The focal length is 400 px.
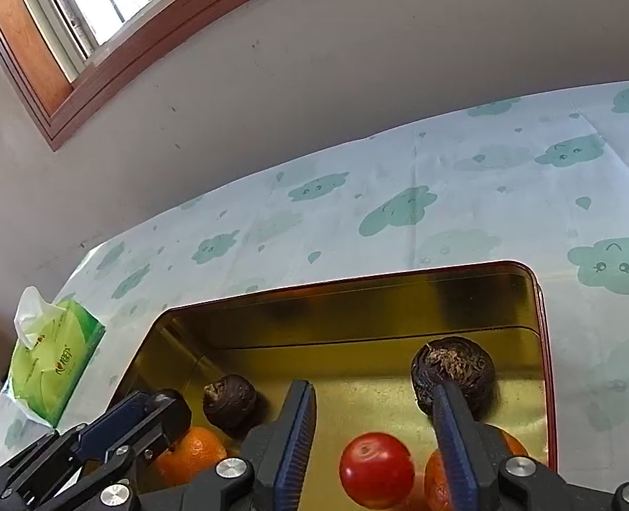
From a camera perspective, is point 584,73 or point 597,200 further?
point 584,73

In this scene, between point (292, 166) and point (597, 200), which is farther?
point (292, 166)

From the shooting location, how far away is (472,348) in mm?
161

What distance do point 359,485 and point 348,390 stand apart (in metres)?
0.09

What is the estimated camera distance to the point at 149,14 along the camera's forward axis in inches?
21.40

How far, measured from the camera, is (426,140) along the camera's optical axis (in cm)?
37.4

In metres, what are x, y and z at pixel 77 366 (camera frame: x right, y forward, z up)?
(-0.260, 0.365, -0.111)

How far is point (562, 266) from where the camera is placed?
193 mm

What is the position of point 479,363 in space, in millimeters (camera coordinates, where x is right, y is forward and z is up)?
(70, 155, -46)

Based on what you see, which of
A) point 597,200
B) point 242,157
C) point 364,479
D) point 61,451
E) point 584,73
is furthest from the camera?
point 242,157

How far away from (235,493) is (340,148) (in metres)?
0.42

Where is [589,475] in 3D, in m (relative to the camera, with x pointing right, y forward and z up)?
(0.105, 0.110, -0.085)

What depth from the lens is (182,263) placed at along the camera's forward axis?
430mm

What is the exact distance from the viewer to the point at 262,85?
55.5cm

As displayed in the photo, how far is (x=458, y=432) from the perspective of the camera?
85 mm

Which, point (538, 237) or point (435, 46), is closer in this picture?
point (538, 237)

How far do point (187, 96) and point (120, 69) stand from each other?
14.6cm

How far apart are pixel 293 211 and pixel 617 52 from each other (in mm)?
461

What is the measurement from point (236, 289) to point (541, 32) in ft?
1.53

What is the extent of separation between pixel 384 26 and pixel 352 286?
412 mm

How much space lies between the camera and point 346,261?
291 mm

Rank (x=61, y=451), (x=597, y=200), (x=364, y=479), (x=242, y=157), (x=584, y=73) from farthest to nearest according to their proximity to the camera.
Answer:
(x=242, y=157) > (x=584, y=73) > (x=597, y=200) > (x=61, y=451) > (x=364, y=479)

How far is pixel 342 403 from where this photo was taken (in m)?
0.20
